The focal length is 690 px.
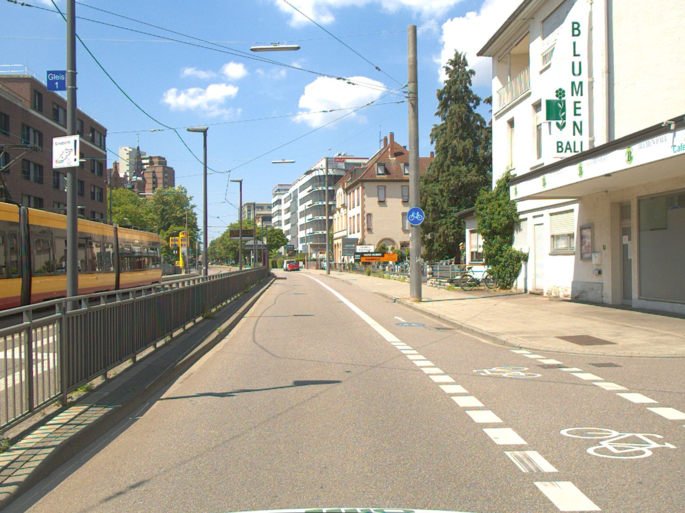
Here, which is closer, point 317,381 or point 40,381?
point 40,381

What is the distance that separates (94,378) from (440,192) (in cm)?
4433

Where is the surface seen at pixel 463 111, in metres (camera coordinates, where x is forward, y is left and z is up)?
(50.14, -8.68, 10.00)

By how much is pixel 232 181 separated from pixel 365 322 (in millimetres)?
14282

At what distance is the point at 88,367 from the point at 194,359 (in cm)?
313

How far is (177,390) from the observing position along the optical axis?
26.5 feet

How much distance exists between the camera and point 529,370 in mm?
9299

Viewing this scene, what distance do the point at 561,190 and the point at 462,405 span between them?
13494 millimetres

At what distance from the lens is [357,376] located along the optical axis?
871cm

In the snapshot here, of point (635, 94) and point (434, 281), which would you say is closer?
point (635, 94)

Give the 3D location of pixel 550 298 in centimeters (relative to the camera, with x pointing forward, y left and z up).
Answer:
(2235, -665, -129)

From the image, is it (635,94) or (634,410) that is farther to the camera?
(635,94)

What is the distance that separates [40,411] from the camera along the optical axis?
18.5 ft

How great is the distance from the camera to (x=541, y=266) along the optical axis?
82.2 feet

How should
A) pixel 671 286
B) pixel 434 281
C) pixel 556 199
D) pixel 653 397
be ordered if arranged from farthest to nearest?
1. pixel 434 281
2. pixel 556 199
3. pixel 671 286
4. pixel 653 397

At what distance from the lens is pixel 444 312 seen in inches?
766

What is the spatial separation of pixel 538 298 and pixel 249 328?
11915 mm

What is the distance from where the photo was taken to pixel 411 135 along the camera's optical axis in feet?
79.1

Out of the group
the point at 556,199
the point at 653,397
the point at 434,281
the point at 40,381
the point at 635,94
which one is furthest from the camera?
the point at 434,281

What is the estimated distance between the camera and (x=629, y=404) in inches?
277

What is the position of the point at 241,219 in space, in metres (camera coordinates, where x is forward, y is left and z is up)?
(29.93, 4.40, 1.54)

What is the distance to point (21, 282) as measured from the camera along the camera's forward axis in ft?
67.8

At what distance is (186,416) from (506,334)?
8428 mm
